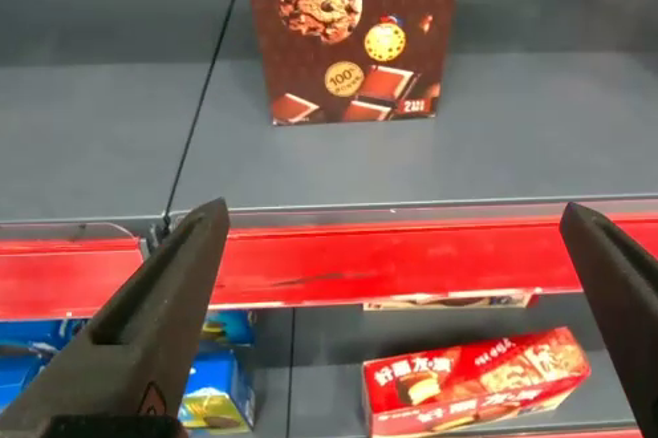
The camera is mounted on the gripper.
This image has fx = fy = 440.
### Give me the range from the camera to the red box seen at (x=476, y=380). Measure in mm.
Around 434 millimetres.

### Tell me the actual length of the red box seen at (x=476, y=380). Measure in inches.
Around 9.1 inches.

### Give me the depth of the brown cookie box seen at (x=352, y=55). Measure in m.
Around 0.205 metres.

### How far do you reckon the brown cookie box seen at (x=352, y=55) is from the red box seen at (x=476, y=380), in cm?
Around 34.9 centimetres.

